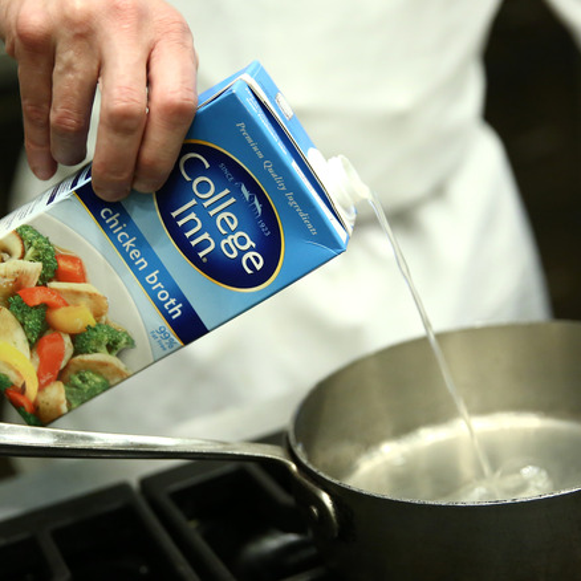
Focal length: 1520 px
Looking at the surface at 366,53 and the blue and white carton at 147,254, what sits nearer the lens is the blue and white carton at 147,254.
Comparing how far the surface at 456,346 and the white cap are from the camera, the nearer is the white cap.
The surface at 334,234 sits 71.1 cm from the camera.
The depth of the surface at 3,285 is 73.5 cm.
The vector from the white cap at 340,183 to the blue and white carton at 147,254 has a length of 9.9 cm.
